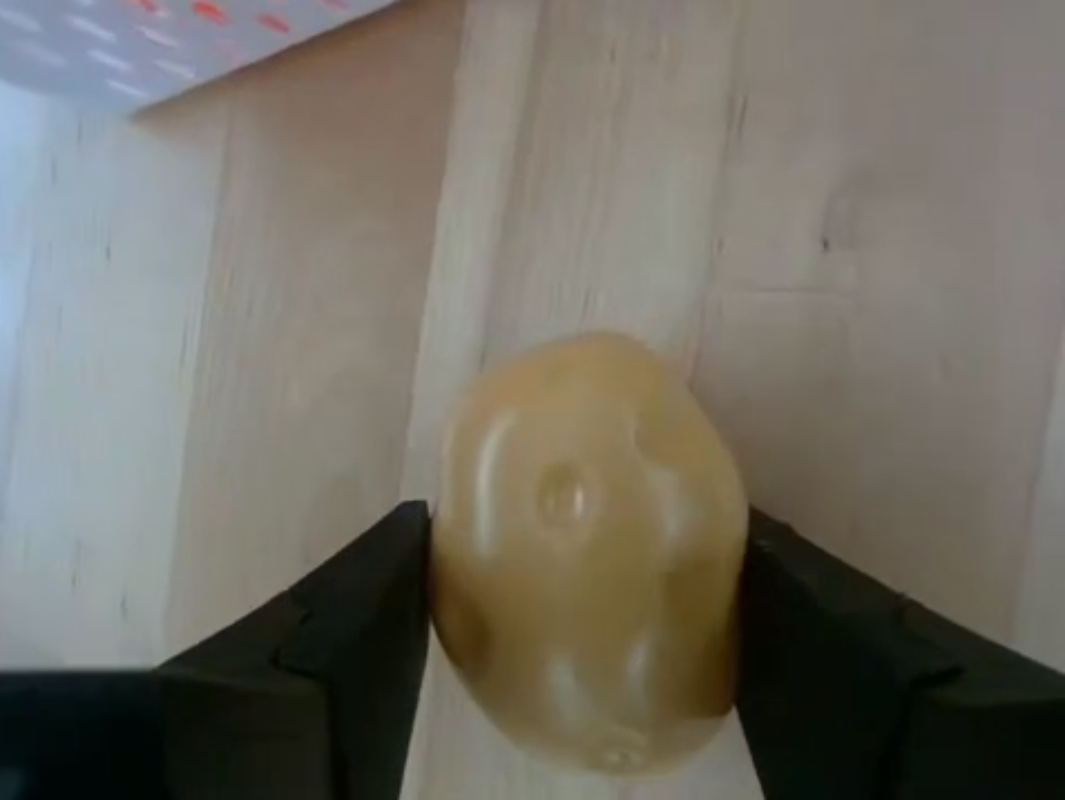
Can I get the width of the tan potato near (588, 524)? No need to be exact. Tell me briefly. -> Best guess: 4 cm.
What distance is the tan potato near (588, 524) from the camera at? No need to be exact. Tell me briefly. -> 8 cm, roughly.
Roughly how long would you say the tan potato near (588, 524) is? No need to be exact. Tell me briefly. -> around 5 cm
